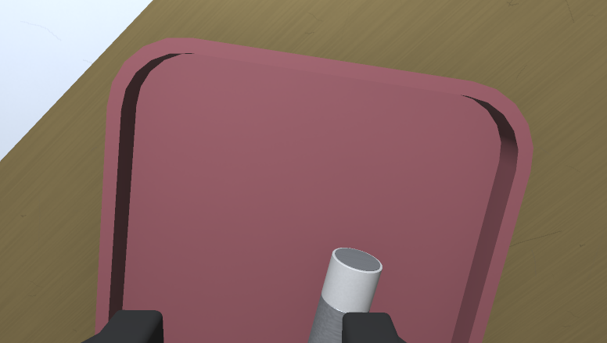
Query: i need the depth for the tray at pixel 299,187
Options: 57 millimetres | 115 millimetres | 163 millimetres | 81 millimetres
Result: 163 millimetres
Query: What's the straight distance from the tray at pixel 299,187 over to the battery at pixel 343,297?
Options: 20 millimetres | 83 millimetres | 10 millimetres | 41 millimetres
Result: 41 millimetres
Query: Which is nearer to us in this shot, the battery at pixel 343,297 or the surface at 53,312?
Options: the surface at 53,312 | the battery at pixel 343,297
Result: the battery at pixel 343,297
Query: Is the separation between the surface at 525,29 and the camera under 100 millimetres?
Options: Yes | No
Result: No
